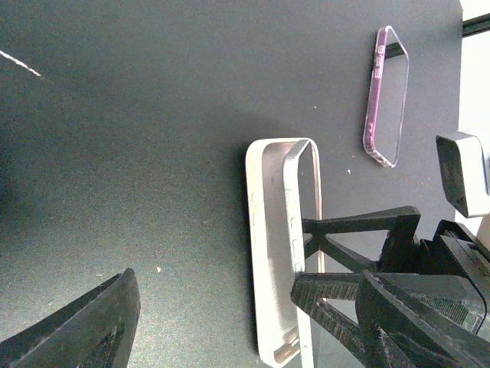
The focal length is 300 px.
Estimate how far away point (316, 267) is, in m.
0.241
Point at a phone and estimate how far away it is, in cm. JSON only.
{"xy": [381, 137], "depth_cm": 33.5}
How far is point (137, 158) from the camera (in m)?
0.142
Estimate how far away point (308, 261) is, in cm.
23.1
